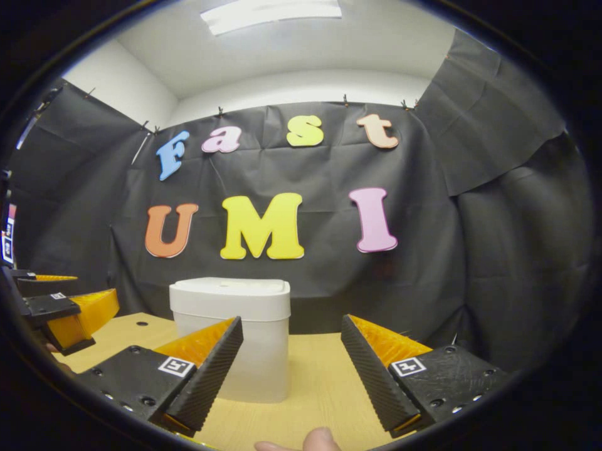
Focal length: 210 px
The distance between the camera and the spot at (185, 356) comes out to 73 millimeters.
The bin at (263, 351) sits 250 millimeters from the camera.
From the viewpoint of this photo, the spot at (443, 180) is 721 millimeters away.
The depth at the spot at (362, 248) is 724 millimeters.
